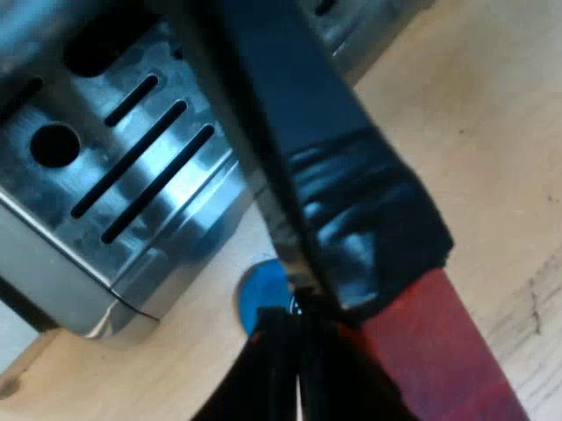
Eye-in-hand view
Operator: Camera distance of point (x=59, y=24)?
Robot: 218 mm
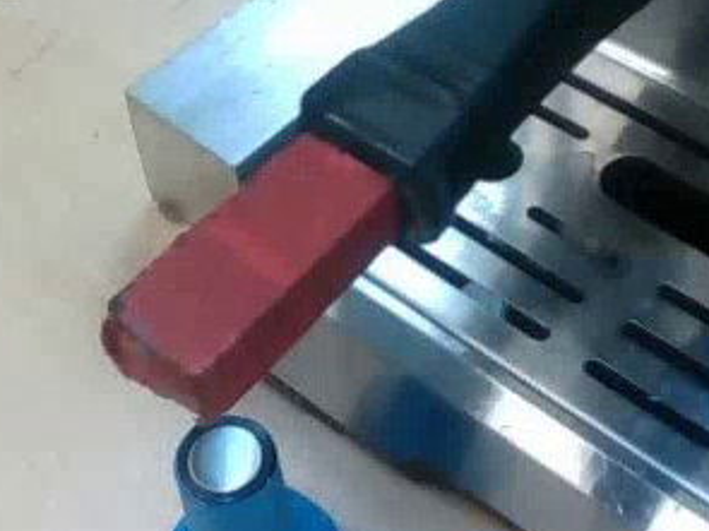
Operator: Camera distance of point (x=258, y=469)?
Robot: 349 mm
